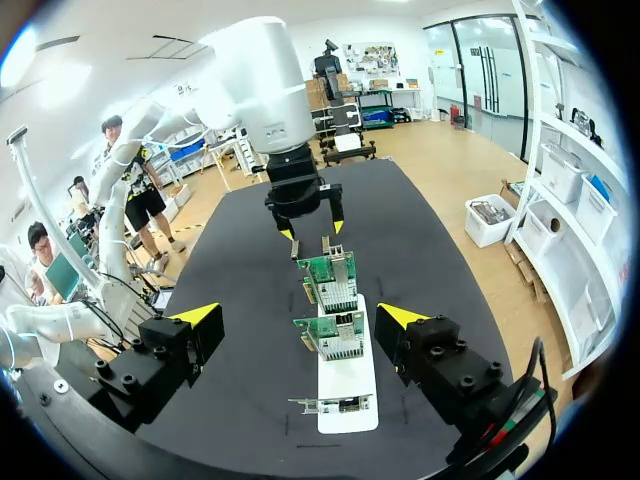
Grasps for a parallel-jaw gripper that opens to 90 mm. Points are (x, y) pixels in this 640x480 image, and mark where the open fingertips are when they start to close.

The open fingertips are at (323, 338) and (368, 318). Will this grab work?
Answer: No

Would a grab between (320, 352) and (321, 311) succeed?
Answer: Yes

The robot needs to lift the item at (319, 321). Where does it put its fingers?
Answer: [[294, 331], [373, 330]]

